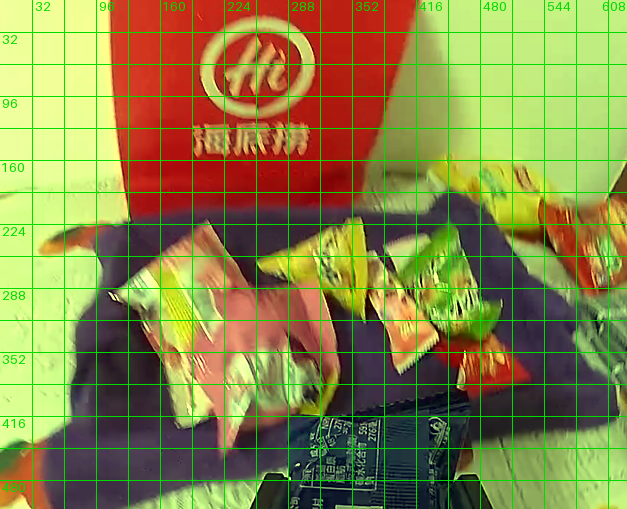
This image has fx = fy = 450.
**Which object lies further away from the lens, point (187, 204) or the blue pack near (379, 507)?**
point (187, 204)

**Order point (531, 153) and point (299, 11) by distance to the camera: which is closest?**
point (299, 11)

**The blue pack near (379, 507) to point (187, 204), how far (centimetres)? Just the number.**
35.3

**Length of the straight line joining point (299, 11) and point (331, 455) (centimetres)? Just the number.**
30.1

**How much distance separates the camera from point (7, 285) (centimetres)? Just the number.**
32.8

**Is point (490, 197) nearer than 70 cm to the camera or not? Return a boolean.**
true

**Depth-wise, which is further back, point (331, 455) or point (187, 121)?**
point (187, 121)

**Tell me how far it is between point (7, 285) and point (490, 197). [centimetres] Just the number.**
46.9

